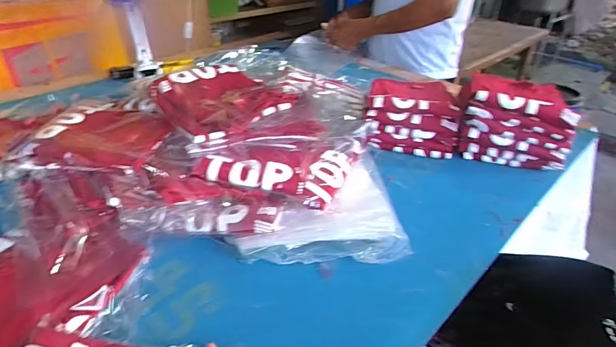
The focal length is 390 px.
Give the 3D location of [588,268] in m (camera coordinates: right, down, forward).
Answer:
(0.359, 0.122, 0.499)

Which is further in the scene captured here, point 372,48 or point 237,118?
point 372,48

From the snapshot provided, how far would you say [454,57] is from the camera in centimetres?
132.4

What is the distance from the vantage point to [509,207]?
0.686m

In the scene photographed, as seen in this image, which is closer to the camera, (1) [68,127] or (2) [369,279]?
(2) [369,279]

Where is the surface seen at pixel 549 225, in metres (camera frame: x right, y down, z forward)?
(0.686, 0.146, 1.108)

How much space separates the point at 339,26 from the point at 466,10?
0.416 meters

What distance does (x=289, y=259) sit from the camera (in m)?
0.578

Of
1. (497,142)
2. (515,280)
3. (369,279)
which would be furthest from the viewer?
(497,142)

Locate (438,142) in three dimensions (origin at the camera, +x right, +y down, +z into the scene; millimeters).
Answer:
(272, -65, 815)

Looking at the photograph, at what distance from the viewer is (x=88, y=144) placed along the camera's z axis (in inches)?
25.31

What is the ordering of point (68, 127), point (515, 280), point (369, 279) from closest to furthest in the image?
point (369, 279) → point (515, 280) → point (68, 127)

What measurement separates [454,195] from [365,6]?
97.7 cm

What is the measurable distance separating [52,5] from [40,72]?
210 mm

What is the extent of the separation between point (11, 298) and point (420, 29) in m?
1.199

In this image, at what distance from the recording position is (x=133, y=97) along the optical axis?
0.807m

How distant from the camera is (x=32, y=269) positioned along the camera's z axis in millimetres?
492

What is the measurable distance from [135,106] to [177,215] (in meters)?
0.315

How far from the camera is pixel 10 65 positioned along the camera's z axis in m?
1.178

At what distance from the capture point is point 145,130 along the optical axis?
70.0 cm

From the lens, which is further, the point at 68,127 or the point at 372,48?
the point at 372,48

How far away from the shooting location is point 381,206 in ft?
2.152

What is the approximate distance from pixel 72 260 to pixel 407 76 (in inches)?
43.43
